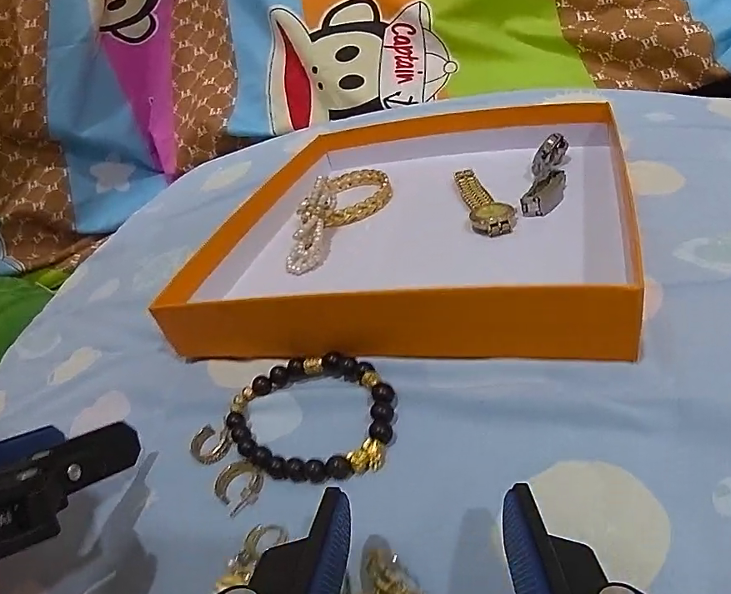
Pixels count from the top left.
- How far back from the lens is point x=122, y=221?
- approx. 0.660 meters
- Compute the depth of point x=694, y=235 in camera coordinates.
- approx. 0.204 meters
- Guess how far point x=478, y=501 is from the lens.
- approx. 0.137 meters
- Give me the range from the camera to point x=683, y=88.
- approx. 0.412 meters
- Point x=73, y=591 — depth?
- approx. 0.153 meters
- which one closer to camera, point x=522, y=39 or point x=708, y=264?
- point x=708, y=264
